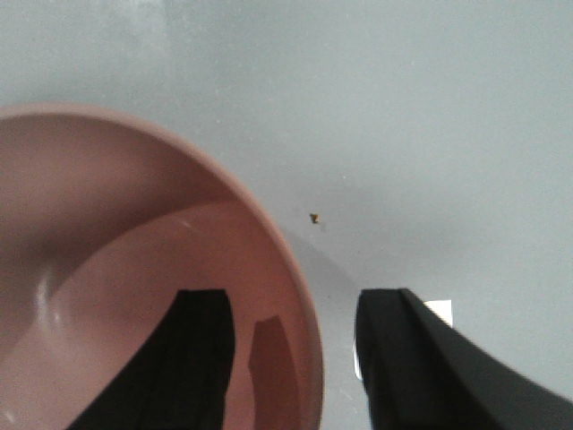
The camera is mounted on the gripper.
The point at x=479, y=345 has a depth from the camera of 0.170 m.
The real-world distance between the point at x=414, y=65 and the point at x=479, y=345 is approximately 0.109 m.
The range from the camera to the point at x=506, y=220 is 0.167 m.
The distance of the point at x=218, y=221 from the point at x=406, y=200 is about 0.072 m.
Checking the point at x=152, y=296 against the point at x=41, y=119, the one with less depth is the point at x=41, y=119.
The estimated depth of the point at x=414, y=65 from the camera is 0.166 m.
The distance from the camera to the point at x=406, y=200 is 0.169 m.
The scene depth at the point at x=218, y=221 is 0.156 m.
